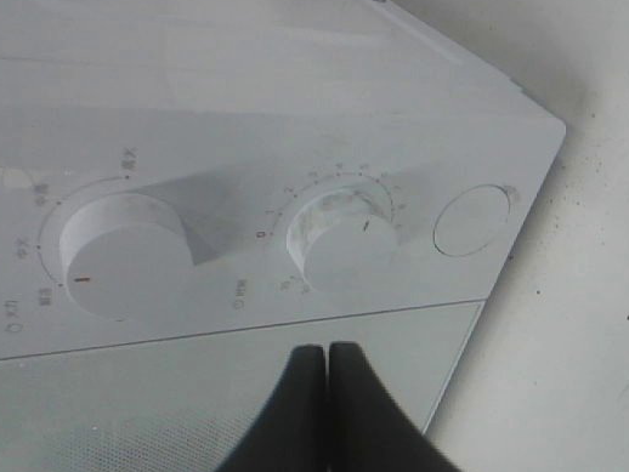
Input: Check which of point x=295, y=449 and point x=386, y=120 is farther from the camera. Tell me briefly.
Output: Point x=386, y=120 is more distant.
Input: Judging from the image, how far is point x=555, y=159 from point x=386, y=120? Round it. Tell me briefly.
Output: roughly 10 cm
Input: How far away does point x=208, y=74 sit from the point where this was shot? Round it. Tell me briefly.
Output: Depth: 20 cm.
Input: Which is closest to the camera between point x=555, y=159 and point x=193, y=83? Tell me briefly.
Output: Point x=193, y=83.
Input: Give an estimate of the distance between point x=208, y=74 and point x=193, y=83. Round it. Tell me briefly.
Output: ~1 cm
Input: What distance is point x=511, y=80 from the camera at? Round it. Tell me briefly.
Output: Point x=511, y=80 sits about 28 cm away.
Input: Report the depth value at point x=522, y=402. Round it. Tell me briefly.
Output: 28 cm or so.
